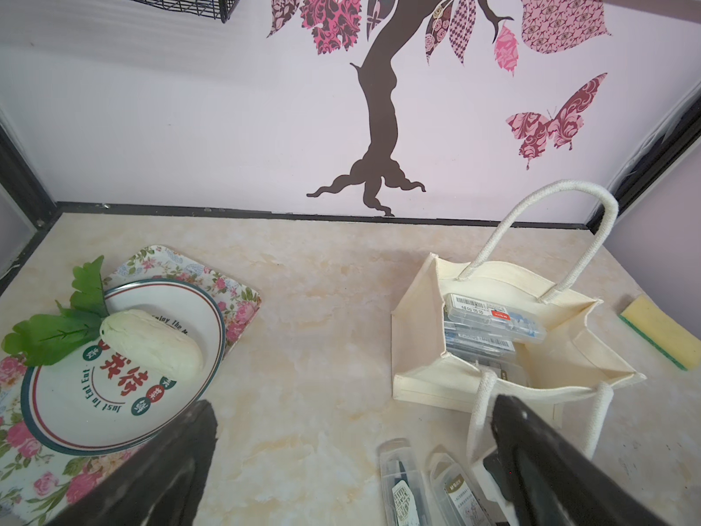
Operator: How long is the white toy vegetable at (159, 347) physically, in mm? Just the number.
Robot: 125
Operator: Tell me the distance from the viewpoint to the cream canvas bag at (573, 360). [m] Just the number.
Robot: 0.351
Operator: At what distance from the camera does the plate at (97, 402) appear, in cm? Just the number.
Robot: 32.2
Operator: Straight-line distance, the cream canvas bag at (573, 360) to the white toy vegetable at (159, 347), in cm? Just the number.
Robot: 48.1
